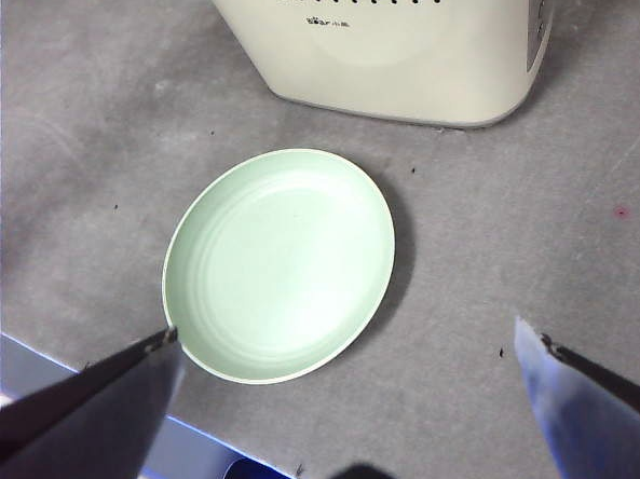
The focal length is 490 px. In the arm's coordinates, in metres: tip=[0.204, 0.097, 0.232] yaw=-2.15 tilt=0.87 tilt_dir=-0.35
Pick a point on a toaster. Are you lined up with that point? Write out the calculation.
Toaster: pixel (451, 56)
Going straight down, the gripper lands at: (435, 432)
Gap right in the image ≈ 0.037 m
Gap up in the image ≈ 0.223 m
Image right, in the arm's axes = (cos(yaw), sin(yaw)) = (cos(-2.15), sin(-2.15)) = (-0.547, -0.837)
Image up, in the arm's axes = (-sin(yaw), cos(yaw)) = (0.837, -0.547)
Move = gap right · image right + gap up · image up = 0.037 · (-0.547, -0.837) + 0.223 · (0.837, -0.547) = (0.166, -0.153) m
Goal = tip + move = (0.204, 0.097) + (0.166, -0.153) = (0.370, -0.056) m
Length of the move = √(0.166² + (-0.153)²) = 0.226 m
Lined up (within 0.02 m)? 0.226 ≥ 0.02, so no
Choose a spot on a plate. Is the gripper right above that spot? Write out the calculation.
Plate: pixel (278, 264)
Going straight down, the gripper lands at: (435, 432)
Gap right in the image ≈ -0.118 m
Gap up in the image ≈ 0.132 m
Image right, in the arm's axes = (cos(yaw), sin(yaw)) = (cos(-2.15), sin(-2.15)) = (-0.547, -0.837)
Image up, in the arm's axes = (-sin(yaw), cos(yaw)) = (0.837, -0.547)
Move = gap right · image right + gap up · image up = -0.118 · (-0.547, -0.837) + 0.132 · (0.837, -0.547) = (0.175, 0.027) m
Goal = tip + move = (0.204, 0.097) + (0.175, 0.027) = (0.379, 0.124) m
Length of the move = √(0.175² + 0.027²) = 0.177 m
Lined up (within 0.02 m)? 0.177 ≥ 0.02, so no
